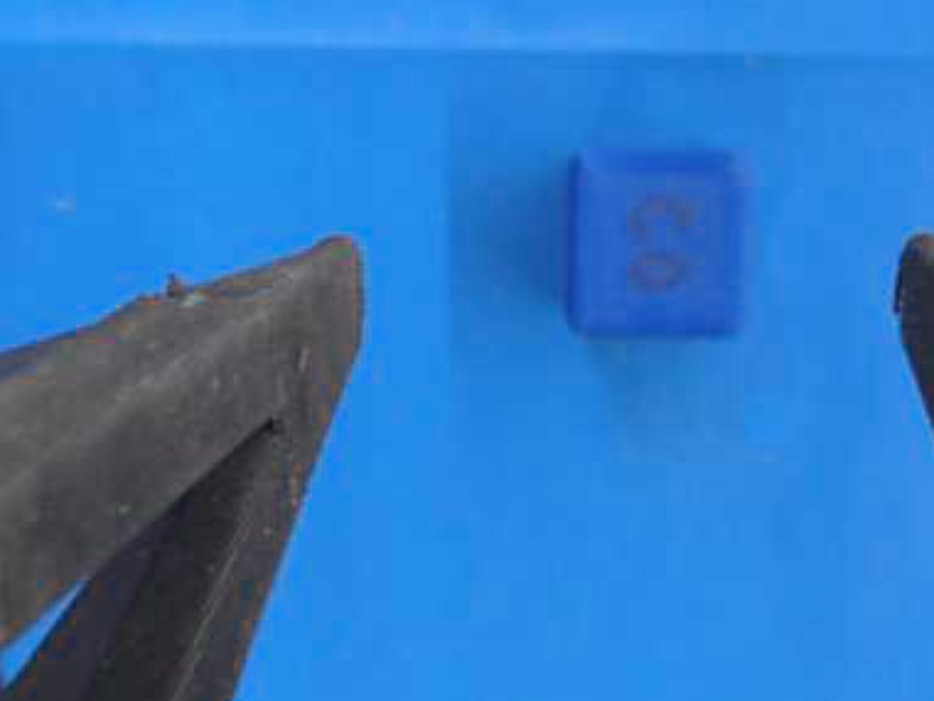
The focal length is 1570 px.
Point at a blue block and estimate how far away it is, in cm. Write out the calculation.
Pixel: (652, 244)
Edge pixels: (655, 148), (655, 335)
Size in pixels = 335 - 148 = 187 px
Actual size ~ 4.1 cm
Distance = focal length * actual size / size in pixels = 1570 * 4.1 / 187 = 34.4 cm
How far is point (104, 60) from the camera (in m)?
0.376
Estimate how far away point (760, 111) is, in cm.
38.1
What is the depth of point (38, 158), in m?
0.376
